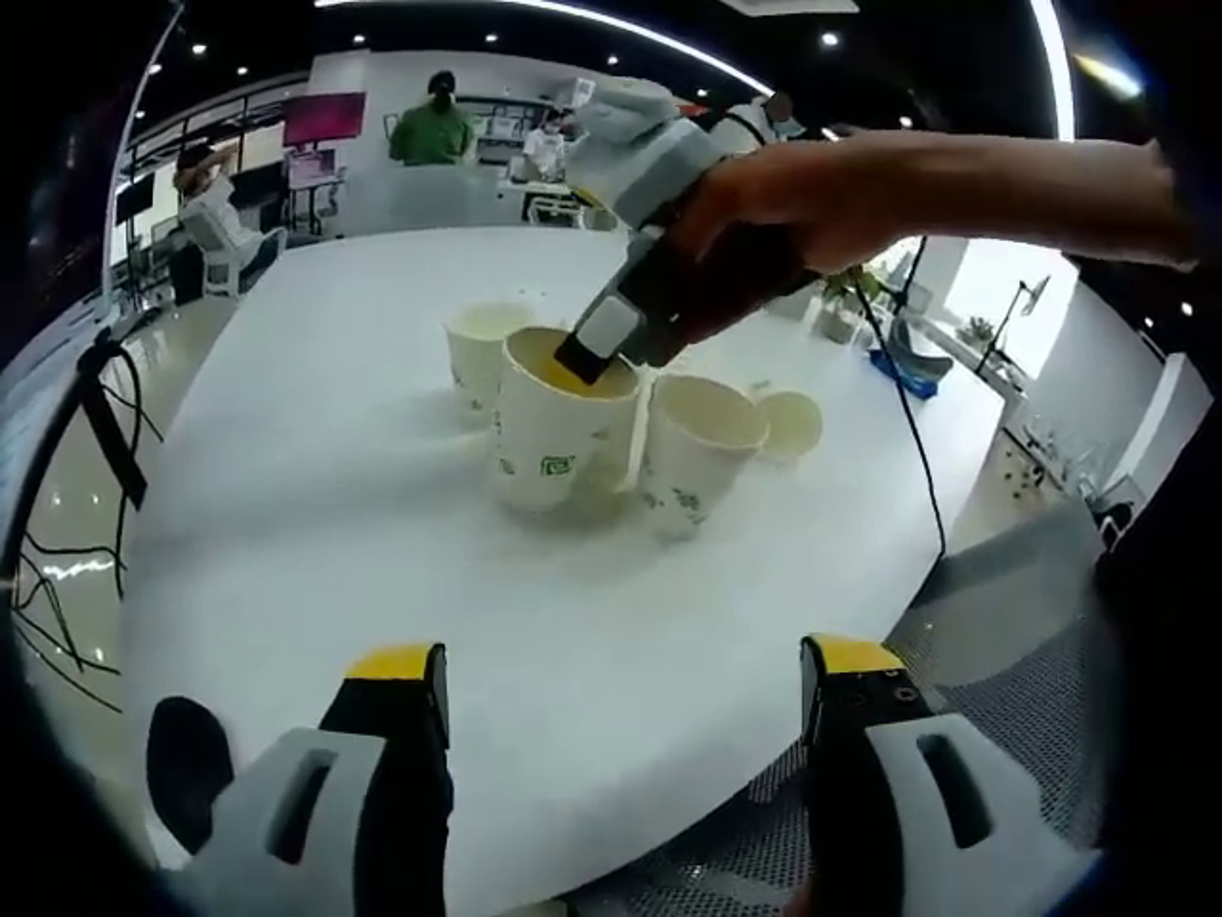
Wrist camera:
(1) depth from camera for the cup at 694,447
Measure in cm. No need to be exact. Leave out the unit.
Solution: 22
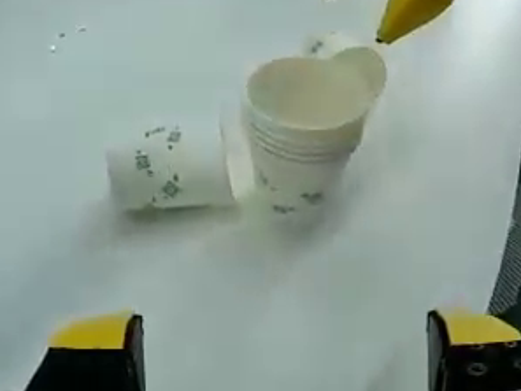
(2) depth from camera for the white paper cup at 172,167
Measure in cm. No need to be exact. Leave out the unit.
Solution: 24
